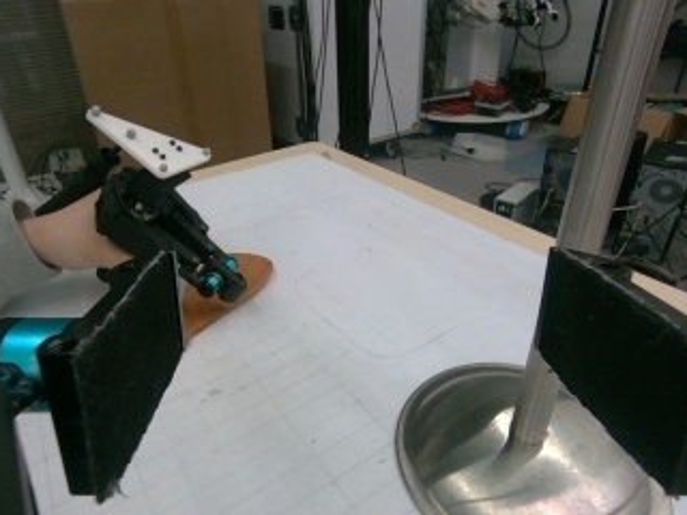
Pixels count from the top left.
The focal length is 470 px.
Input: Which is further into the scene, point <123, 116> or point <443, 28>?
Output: Point <443, 28>
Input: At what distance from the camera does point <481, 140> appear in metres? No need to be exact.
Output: About 2.8 m
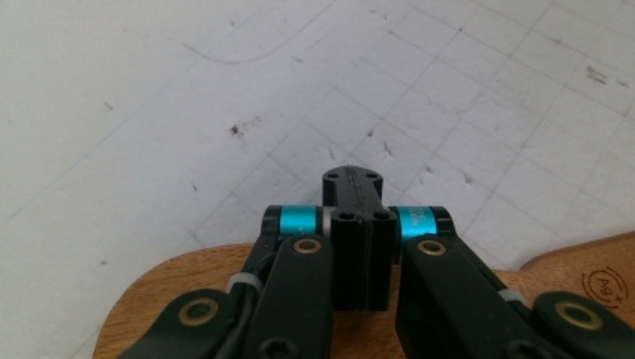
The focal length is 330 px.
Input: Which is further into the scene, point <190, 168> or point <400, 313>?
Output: Point <190, 168>
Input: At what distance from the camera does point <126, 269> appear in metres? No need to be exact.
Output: About 0.1 m
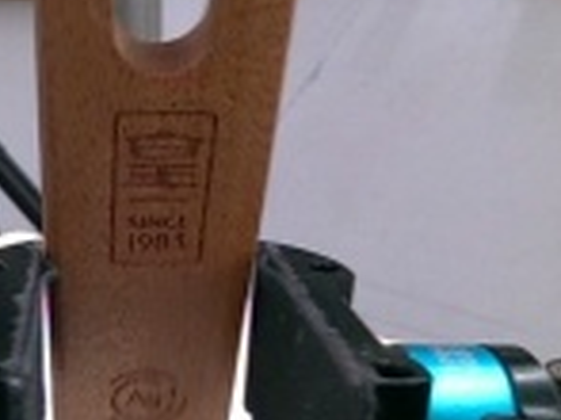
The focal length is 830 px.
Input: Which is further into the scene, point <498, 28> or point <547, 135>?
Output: Point <498, 28>
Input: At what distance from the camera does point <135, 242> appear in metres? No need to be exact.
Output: About 0.1 m
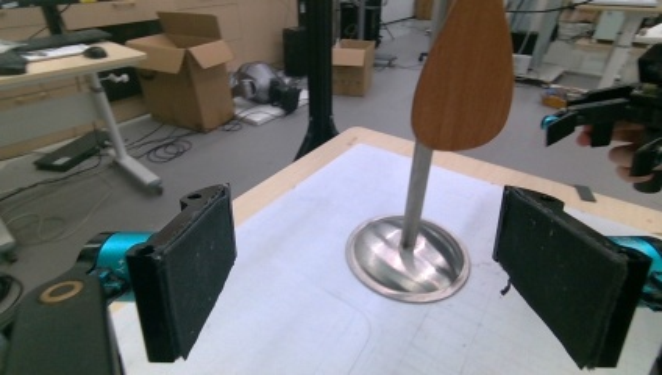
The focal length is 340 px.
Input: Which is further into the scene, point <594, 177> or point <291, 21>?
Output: Point <291, 21>
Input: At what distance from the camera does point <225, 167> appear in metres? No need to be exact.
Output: About 1.8 m
